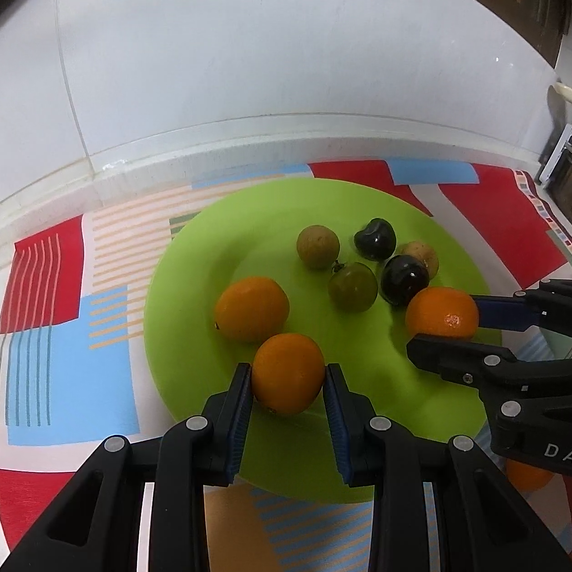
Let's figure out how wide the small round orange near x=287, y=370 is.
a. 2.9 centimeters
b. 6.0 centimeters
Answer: a. 2.9 centimeters
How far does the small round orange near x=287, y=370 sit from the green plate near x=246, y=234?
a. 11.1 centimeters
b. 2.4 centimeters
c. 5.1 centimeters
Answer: a. 11.1 centimeters
